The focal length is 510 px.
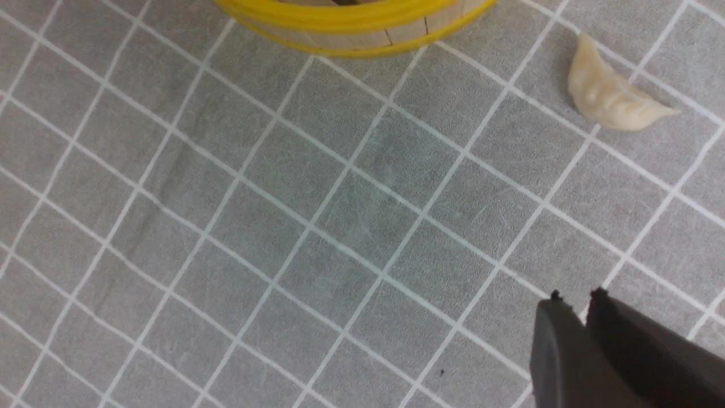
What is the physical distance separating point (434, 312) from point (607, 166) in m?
0.117

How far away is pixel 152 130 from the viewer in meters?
0.297

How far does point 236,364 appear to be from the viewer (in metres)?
0.298

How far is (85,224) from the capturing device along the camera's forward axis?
0.308 metres

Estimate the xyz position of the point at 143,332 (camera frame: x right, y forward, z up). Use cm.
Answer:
(-13.6, 30.6, -7.0)

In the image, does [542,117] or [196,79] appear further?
[196,79]

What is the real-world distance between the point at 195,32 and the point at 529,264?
22.2 centimetres

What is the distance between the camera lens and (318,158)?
0.932ft

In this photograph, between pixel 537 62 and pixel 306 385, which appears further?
pixel 306 385

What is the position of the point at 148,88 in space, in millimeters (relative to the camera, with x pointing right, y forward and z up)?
(-129, 295, 72)

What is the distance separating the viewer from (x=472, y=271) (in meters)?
0.275

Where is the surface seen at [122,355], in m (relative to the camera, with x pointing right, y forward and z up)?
(-0.150, 0.309, -0.085)

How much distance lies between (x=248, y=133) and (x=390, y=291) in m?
0.118

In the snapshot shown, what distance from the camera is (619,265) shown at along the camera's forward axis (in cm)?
26.4

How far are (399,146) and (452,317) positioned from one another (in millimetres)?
97

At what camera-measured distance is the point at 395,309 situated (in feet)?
0.926

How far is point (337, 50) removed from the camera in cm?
26.1

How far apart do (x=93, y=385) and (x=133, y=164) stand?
138mm

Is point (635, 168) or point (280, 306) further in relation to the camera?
point (280, 306)

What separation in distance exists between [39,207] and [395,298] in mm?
221

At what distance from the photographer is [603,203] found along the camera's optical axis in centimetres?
26.3
